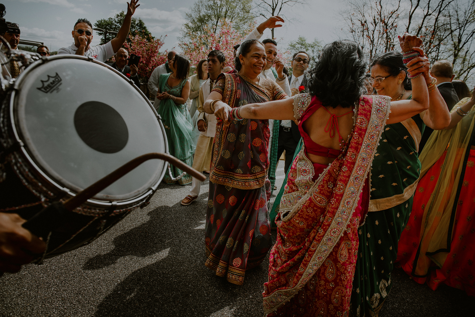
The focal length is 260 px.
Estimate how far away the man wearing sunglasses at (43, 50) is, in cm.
502.0
